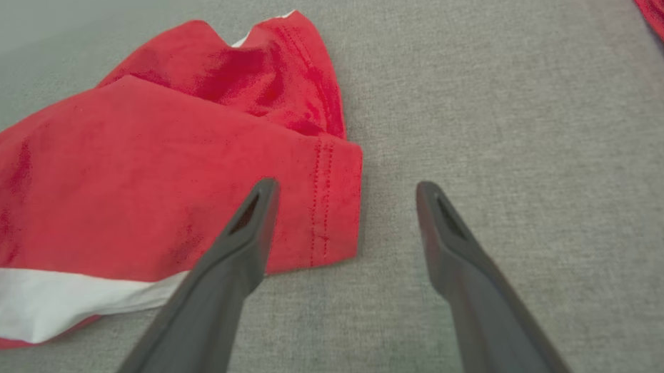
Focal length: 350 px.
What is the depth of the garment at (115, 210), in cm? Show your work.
Actual size ≈ 10.9 cm
Edges: (83, 92), (142, 308)
Size in pixels = √((142 − 83)² + (308 − 92)²) = 224 px
Depth = focal length × actual size / size in pixels = 350 × 10.9 / 224 = 17.0 cm
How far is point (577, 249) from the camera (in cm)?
13.1
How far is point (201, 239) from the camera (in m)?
0.144
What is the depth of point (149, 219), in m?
0.148
